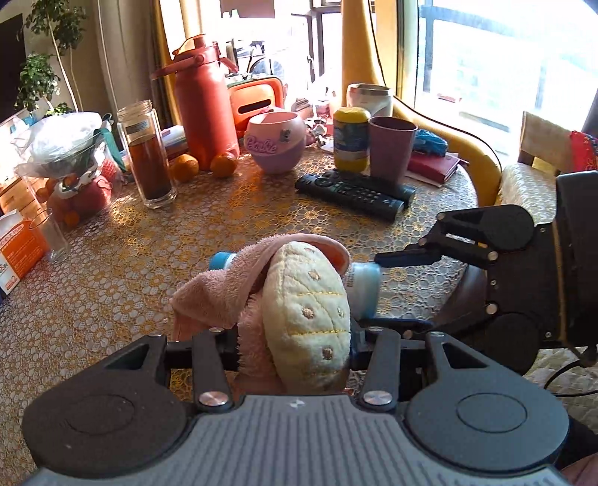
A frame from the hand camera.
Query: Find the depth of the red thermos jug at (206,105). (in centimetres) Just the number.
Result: 43.5
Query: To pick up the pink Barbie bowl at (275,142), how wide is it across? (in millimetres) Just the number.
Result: 101
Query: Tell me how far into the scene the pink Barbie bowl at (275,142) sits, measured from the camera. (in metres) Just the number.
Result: 0.413
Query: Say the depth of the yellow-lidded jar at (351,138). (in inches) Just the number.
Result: 16.2
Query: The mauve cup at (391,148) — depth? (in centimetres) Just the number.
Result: 37.9
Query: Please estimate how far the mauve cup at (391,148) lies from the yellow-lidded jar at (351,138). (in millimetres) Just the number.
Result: 67
